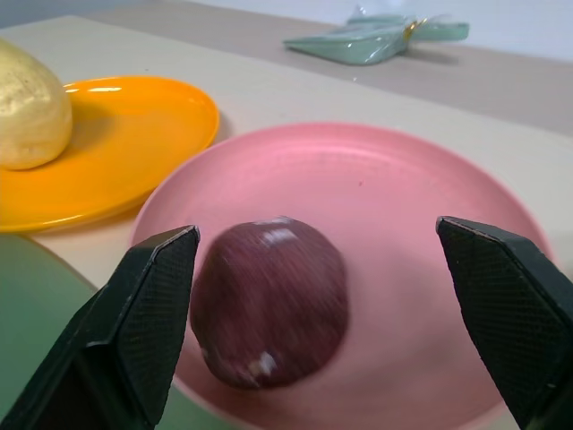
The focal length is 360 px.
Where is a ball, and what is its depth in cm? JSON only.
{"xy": [269, 302], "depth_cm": 12.0}
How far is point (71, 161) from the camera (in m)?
0.254
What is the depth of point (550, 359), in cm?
6.1
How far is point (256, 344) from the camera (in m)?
0.116
